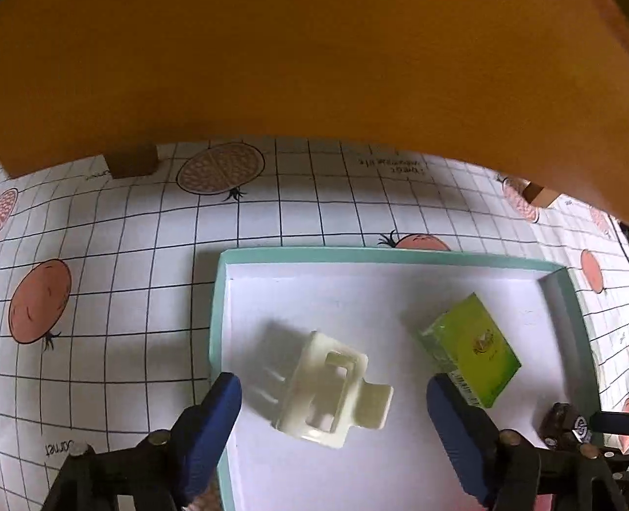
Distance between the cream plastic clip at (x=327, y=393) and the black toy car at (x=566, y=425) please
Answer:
20.2 cm.
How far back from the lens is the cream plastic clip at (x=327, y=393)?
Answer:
14.4 cm.
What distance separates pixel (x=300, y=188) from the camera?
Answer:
24.1 cm.
